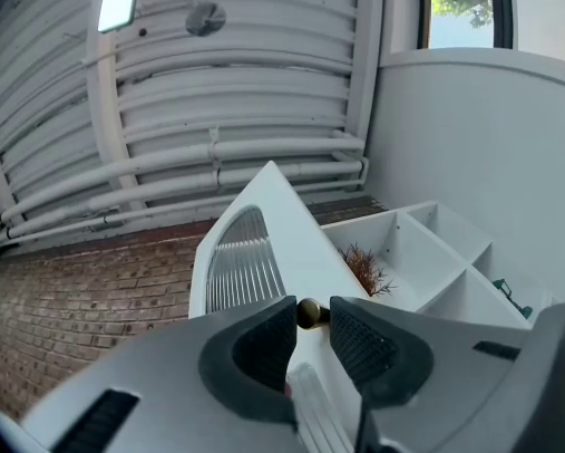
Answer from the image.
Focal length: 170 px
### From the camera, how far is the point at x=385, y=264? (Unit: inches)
25.4 inches

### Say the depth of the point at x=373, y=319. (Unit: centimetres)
6.3 centimetres

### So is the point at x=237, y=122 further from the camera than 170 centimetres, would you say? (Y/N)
N

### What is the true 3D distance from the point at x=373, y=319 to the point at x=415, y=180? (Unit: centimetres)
119.3 centimetres

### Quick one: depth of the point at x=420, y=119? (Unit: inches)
27.4 inches

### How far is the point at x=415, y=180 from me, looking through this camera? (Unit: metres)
0.864 metres

